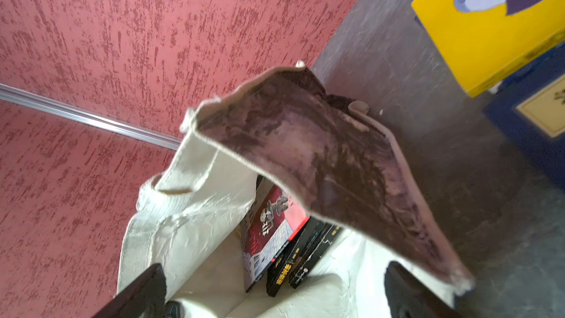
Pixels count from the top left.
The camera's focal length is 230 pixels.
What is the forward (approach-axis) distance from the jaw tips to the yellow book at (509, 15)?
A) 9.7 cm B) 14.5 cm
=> B)
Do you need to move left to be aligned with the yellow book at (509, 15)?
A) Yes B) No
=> B)
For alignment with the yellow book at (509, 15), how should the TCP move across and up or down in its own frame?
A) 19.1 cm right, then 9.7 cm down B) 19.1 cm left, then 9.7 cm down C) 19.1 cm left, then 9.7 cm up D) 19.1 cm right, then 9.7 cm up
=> D)
